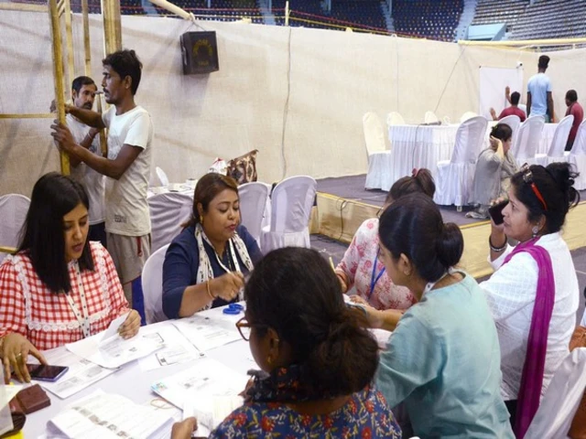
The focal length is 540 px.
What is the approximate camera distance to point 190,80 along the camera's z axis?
6.30 m

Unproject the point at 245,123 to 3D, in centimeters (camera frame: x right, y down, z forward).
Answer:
(-60, -122, 688)

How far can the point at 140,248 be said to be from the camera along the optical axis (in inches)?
117

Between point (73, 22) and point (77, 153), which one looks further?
point (73, 22)

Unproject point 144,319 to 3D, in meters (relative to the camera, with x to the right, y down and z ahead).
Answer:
(-0.91, 0.62, 3.31)

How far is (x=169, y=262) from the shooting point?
2.06m

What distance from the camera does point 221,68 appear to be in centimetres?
657

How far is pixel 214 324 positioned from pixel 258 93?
5.42 metres

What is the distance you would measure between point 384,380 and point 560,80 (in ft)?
34.6

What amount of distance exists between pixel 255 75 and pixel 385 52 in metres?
2.25

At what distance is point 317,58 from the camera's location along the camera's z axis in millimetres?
7402

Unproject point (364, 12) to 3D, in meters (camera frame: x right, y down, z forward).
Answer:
(2.27, -6.56, 17.03)

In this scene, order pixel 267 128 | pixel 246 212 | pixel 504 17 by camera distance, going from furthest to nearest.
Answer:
pixel 504 17, pixel 267 128, pixel 246 212

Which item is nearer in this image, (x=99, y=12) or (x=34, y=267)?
(x=34, y=267)

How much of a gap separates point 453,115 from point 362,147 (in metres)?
2.06

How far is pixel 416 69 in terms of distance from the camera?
8398 mm

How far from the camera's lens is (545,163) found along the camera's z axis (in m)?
6.95

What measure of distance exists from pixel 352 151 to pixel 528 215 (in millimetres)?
6048

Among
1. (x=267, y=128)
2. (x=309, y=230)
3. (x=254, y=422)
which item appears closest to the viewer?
(x=254, y=422)

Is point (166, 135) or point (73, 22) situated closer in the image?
point (73, 22)

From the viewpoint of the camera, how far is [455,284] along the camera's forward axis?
1.43 m

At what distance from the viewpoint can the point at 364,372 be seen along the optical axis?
930mm

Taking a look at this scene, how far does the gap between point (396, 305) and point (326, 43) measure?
5.95 metres
